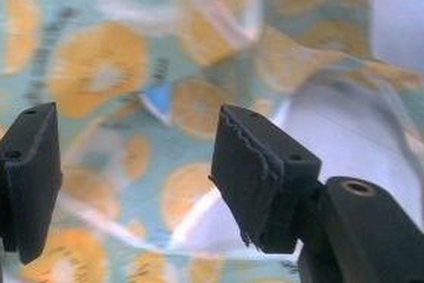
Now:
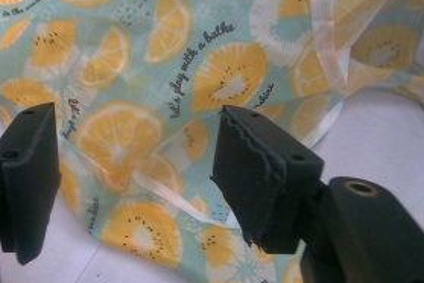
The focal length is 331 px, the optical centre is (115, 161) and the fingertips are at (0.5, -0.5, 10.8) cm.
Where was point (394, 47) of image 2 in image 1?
[343, 41]
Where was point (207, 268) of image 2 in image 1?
out of view
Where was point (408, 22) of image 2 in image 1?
[349, 17]
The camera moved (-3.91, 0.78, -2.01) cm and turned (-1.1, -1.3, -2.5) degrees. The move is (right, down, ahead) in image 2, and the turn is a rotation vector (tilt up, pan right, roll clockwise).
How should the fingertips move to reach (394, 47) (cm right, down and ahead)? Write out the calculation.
In image 1: (343, 41)
Lens distortion: small
With the camera's turn undone = (343, 41) rotated by (1.1, 1.3, 2.5) degrees = (361, 42)
Parallax in x = 361 - 394 = -33 px
Pixels from centre = 361 - 115 = 246 px
Depth = (focal length × move right - pixels from centre × move ahead) / parallax = (331 × (-3.91) - 246 × (-2.01)) / (-33) = (-1294.21 - (-494.46)) / (-33) = -799.75 / (-33) = 24.2 cm
Right of the camera ≈ 20.6 cm
Down from the camera ≈ -8.4 cm
Offset = (right, down, depth) - fingertips = (20.6, -8.4, 24.2) - (0.5, -0.5, 10.8) = (20.1, -7.9, 13.4) cm
If I closed now, would that point be between the fingertips? no
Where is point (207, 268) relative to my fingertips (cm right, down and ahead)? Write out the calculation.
In image 1: out of view, so can't triangulate
Estimated depth ≈ 17.8 cm
Right of the camera = (x - centre x) × depth / focal length = (207 - 115) × 17.8 / 331 = 4.9 cm
Down from the camera = (y - centre y) × depth / focal length = (268 - 161) × 17.8 / 331 = 5.8 cm
Offset = (right, down, depth) - fingertips = (4.9, 5.8, 17.8) - (0.5, -0.5, 10.8) = (4.4, 6.3, 7.0) cm
If I closed now, would that point be between the fingertips? no
